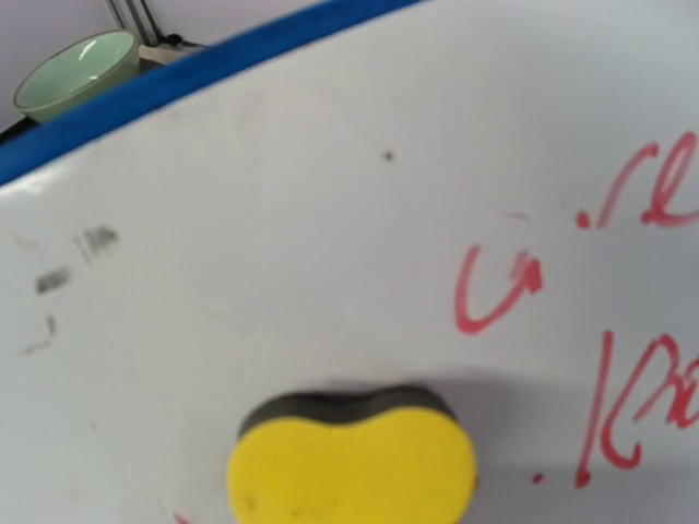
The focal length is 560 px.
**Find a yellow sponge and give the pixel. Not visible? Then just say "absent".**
(352,475)

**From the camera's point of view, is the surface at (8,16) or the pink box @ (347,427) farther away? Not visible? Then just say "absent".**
absent

